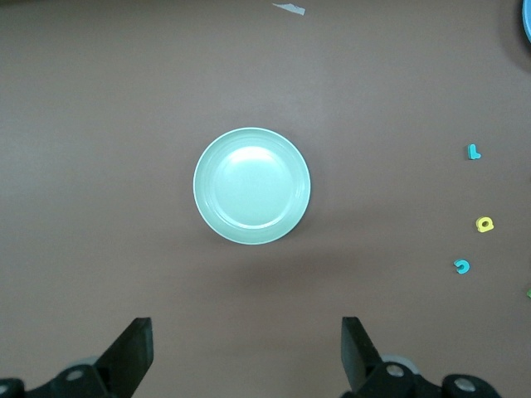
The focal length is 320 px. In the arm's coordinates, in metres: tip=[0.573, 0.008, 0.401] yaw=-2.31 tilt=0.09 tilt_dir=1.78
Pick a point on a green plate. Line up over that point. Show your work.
Green plate: pixel (251, 177)
Going straight down, the gripper lands at: (274, 201)
Gap right in the image ≈ -0.038 m
Gap up in the image ≈ 0.041 m
Image right, in the arm's axes = (cos(yaw), sin(yaw)) = (cos(-2.31), sin(-2.31)) = (-0.674, -0.739)
Image up, in the arm's axes = (-sin(yaw), cos(yaw)) = (0.739, -0.674)
Move = gap right * image right + gap up * image up = -0.038 * (-0.674, -0.739) + 0.041 * (0.739, -0.674) = (0.056, 0.000) m
New position = tip + move = (0.573, 0.008) + (0.056, 0.000) = (0.629, 0.008) m
Distance to move = sqrt(0.056^2 + 0.000^2) = 0.056 m
Lined up to begin with (within 0.02 m)? 0.056 >= 0.02, so no
